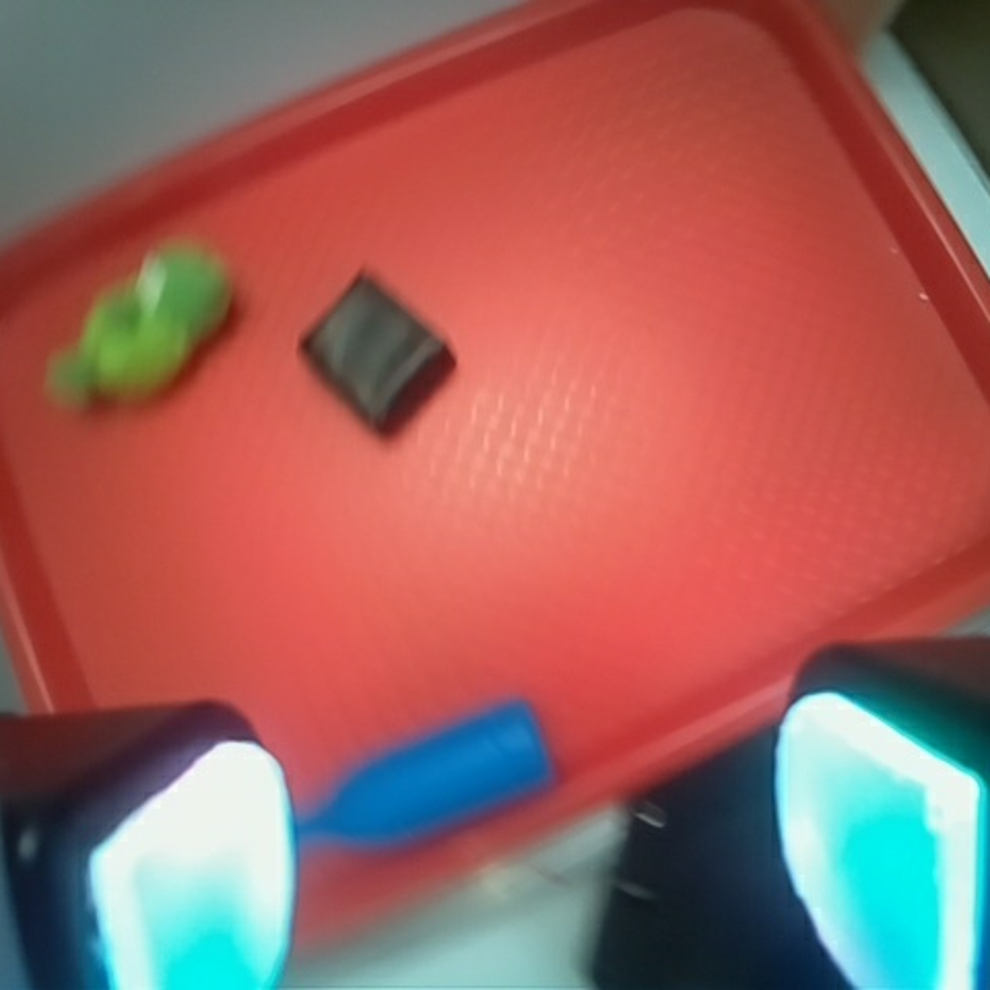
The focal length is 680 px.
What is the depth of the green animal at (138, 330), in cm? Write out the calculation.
Actual size ≈ 4.4 cm
Edge pixels: (99, 297), (183, 369)
Size in the image = √((183 - 99)² + (369 - 297)²) = 111 px
Depth = focal length · actual size / size in the image = 680 · 4.4 / 111 = 27.0 cm
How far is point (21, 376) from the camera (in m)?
0.287
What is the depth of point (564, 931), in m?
0.263
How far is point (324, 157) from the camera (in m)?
0.297
